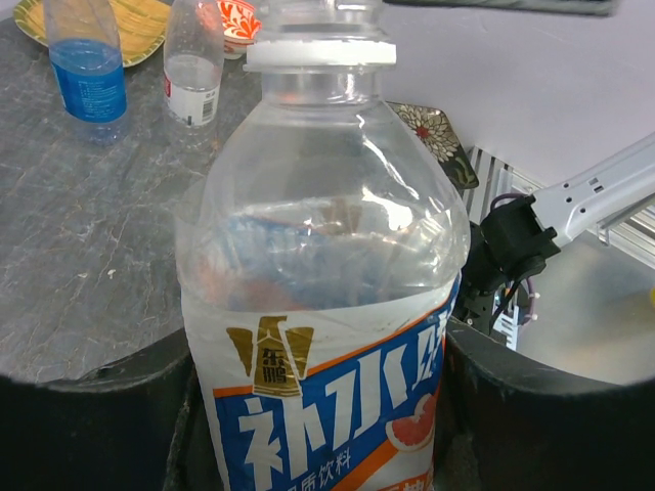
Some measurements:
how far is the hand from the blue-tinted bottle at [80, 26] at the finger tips 39.8 centimetres
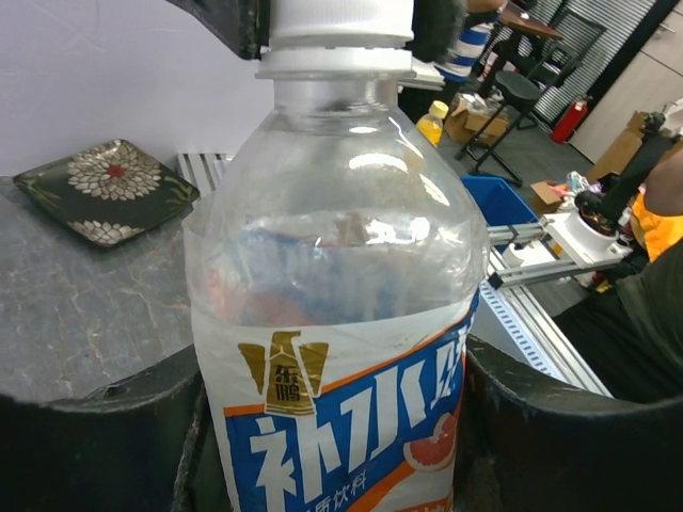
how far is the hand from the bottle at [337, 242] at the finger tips 8.3 centimetres
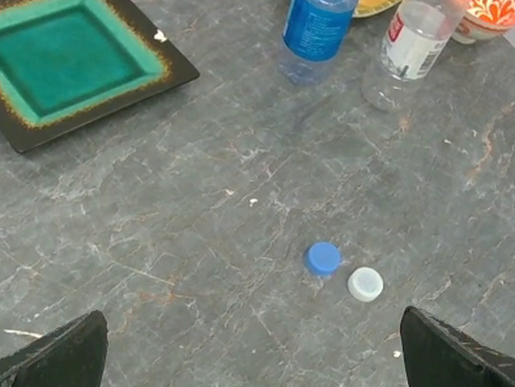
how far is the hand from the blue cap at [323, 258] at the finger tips 35.2 centimetres
